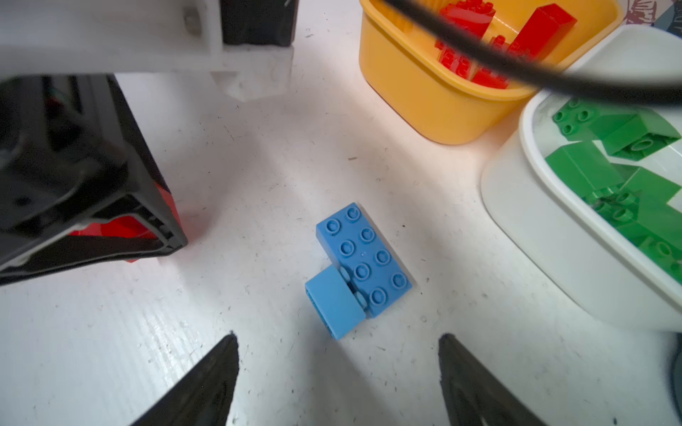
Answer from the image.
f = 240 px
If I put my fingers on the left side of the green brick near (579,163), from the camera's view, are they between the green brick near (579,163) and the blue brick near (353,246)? yes
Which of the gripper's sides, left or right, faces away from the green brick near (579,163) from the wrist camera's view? left
